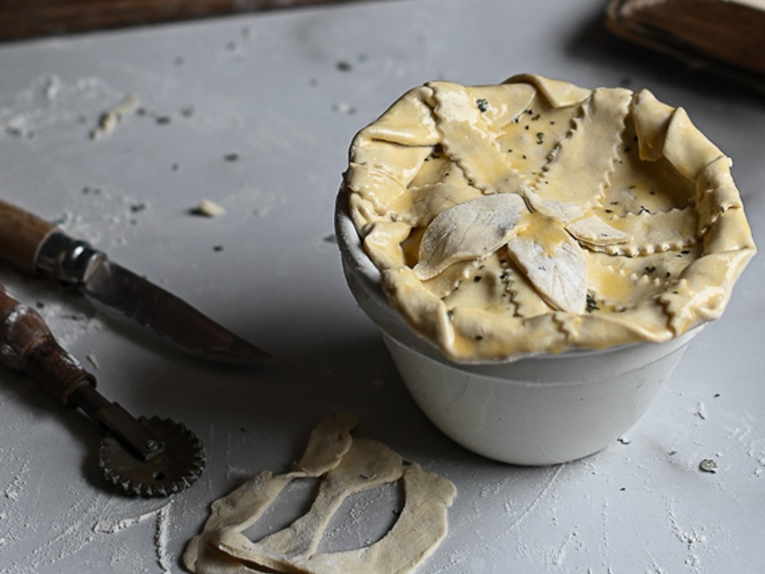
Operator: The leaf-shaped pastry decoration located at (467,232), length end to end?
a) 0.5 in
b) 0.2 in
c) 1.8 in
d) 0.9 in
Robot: c) 1.8 in
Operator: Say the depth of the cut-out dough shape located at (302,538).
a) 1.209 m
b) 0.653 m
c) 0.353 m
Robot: b) 0.653 m
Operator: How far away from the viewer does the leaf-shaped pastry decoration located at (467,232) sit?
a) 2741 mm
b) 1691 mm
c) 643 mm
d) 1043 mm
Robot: c) 643 mm
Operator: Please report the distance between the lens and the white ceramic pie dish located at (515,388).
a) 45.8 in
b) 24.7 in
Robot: b) 24.7 in
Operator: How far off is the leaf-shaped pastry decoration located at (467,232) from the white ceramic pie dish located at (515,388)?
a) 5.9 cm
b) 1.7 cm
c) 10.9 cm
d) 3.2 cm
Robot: a) 5.9 cm
